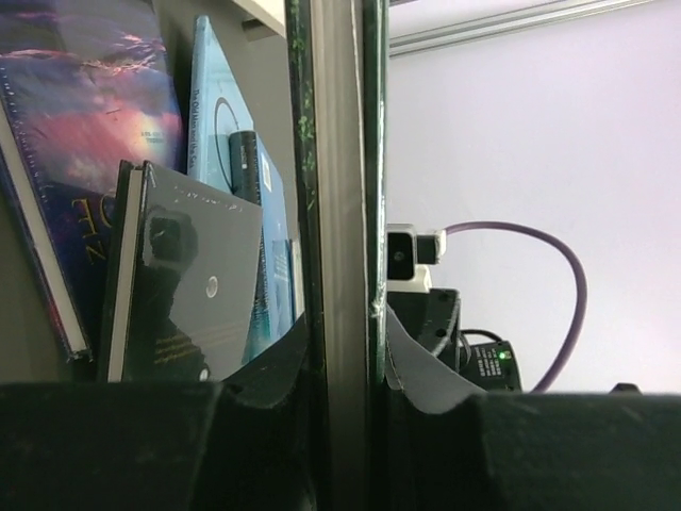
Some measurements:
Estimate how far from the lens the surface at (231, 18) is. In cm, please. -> Somewhere near 49.6 cm.
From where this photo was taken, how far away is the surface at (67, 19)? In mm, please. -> The surface at (67, 19) sits about 221 mm away.
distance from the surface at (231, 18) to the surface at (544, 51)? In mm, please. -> It's about 657 mm.
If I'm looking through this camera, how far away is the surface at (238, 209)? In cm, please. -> I'd estimate 30.6 cm.
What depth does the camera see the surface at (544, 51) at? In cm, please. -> I'd say 84.1 cm.
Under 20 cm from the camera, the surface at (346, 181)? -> Yep.
